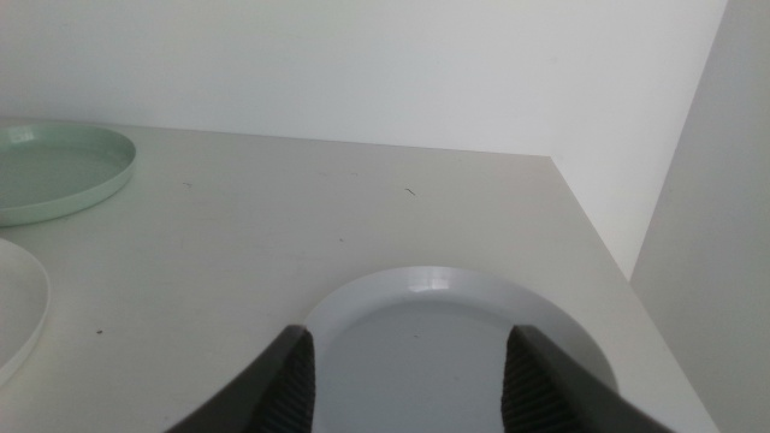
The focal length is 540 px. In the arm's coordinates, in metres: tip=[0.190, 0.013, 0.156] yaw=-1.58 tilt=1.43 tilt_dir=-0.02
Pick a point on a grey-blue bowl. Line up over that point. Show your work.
Grey-blue bowl: at (457, 325)
Going straight down, the gripper lands: below the image
Gap right in the image ≈ 0.052 m
Gap up in the image ≈ 0.198 m
Image right, in the arm's axes = (cos(yaw), sin(yaw)) = (cos(-1.58), sin(-1.58)) = (-0.009, -1.000)
Image up, in the arm's axes = (-sin(yaw), cos(yaw)) = (1.000, -0.009)
Move = gap right × image right + gap up × image up = 0.052 × (-0.009, -1.000) + 0.198 × (1.000, -0.009) = (0.198, -0.054) m
Target = tip + move = (0.190, 0.013) + (0.198, -0.054) = (0.388, -0.041) m
Distance to move = √(0.198² + (-0.054)²) = 0.205 m
Lined up before moving (within 0.02 m)? 0.205 ≥ 0.02, so no
